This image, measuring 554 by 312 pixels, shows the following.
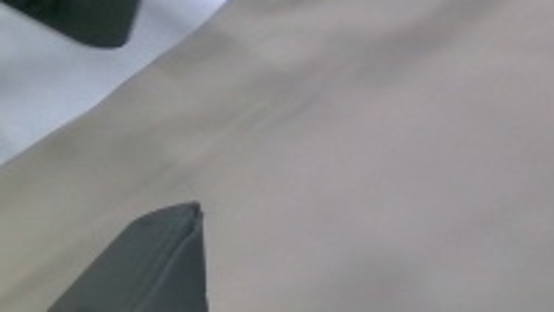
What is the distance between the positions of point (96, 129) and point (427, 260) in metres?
0.131

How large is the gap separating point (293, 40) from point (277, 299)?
0.110 meters

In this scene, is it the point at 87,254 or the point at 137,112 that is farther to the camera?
the point at 137,112

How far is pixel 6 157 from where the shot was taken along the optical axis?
0.756 feet

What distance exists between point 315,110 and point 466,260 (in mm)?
77

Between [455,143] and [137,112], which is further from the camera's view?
[137,112]

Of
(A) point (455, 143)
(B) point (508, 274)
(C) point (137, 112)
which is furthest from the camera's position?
(C) point (137, 112)

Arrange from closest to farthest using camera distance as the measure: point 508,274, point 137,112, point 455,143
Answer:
point 508,274 → point 455,143 → point 137,112

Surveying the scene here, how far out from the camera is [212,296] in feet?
0.569

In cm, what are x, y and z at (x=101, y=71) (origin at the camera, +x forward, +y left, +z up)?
(25.2, 6.8, 3.3)

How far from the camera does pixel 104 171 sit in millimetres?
215

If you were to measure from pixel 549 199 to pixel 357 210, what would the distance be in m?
0.057

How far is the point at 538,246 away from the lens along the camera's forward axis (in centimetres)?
16.0

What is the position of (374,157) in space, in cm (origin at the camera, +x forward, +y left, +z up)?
(19.3, -3.2, -0.1)

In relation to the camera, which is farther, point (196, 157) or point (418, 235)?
point (196, 157)

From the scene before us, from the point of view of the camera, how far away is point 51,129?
23.5 cm

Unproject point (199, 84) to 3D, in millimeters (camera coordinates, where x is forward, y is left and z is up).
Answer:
(234, 28, 26)

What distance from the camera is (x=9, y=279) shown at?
0.636 ft

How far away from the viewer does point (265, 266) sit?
0.578ft

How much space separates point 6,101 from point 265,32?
10.5 centimetres

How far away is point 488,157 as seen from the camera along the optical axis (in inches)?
7.21

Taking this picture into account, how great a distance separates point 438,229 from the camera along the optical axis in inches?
6.72

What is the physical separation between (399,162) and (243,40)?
90mm
